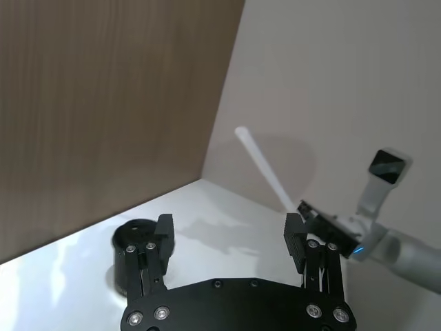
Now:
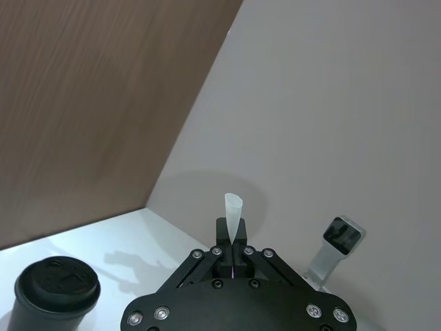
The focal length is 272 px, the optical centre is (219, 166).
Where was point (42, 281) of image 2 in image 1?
[130, 236]
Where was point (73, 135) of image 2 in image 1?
[127, 121]
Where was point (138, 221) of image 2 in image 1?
[197, 192]
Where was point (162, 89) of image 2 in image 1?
[195, 64]
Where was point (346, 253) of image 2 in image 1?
[393, 182]
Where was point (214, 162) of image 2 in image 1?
[257, 124]
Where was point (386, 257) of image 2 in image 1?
out of view
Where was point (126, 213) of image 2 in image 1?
[185, 185]
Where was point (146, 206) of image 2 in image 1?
[201, 177]
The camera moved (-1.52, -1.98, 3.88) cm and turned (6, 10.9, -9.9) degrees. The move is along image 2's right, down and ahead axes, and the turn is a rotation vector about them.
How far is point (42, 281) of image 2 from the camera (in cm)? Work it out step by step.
Match in image 1: (130, 236)
Lens distortion: small
With the camera's turn undone = (130, 236) rotated by (-6, -10.9, 9.9) degrees = (49, 252)
Disparity in y = 252 - 281 = -29 px
Pixels from centre = 252 - 166 = 86 px
Depth = (focal length * move down - pixels from centre * move ahead) / disparity = (272 * (-1.98) - 86 * 3.88) / (-29) = (-538.56 - 333.68) / (-29) = -872.24 / (-29) = 30.1 cm
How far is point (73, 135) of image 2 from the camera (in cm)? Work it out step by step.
Match in image 1: (127, 121)
Lens distortion: small
With the camera's turn undone = (127, 121) rotated by (-6, -10.9, 9.9) degrees = (74, 126)
Disparity in y = 126 - 135 = -9 px, too small to triangulate
Depth by eye: about 46.5 cm
